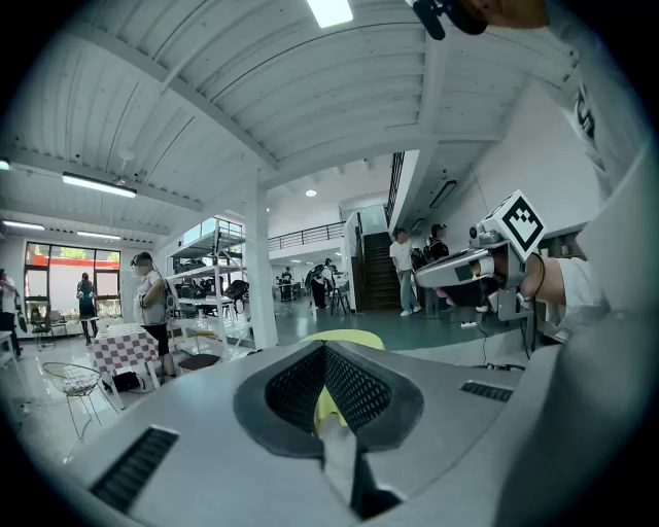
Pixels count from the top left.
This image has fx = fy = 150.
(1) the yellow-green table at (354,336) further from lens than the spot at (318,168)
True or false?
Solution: False.
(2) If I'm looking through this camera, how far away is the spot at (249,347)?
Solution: 2.13 m.
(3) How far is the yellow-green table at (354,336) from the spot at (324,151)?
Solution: 2.09 m.
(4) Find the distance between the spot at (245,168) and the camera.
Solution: 1.94 m.
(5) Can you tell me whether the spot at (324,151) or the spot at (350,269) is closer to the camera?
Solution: The spot at (324,151).
